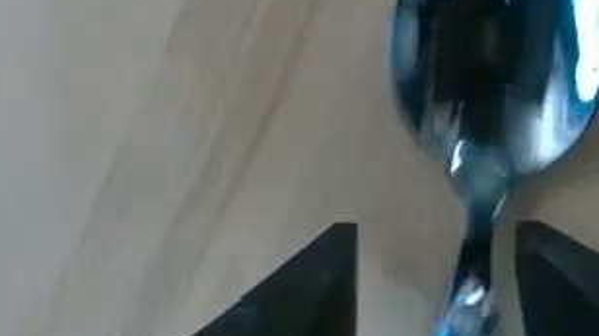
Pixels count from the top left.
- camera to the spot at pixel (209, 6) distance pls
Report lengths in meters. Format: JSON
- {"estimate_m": 0.117}
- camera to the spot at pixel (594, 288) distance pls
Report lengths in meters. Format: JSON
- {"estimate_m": 0.074}
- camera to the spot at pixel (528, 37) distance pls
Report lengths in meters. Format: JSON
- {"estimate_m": 0.090}
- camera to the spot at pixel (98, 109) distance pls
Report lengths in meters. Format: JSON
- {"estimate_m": 0.128}
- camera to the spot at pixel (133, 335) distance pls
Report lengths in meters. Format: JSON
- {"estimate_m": 0.138}
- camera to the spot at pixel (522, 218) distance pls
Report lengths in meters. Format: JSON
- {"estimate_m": 0.107}
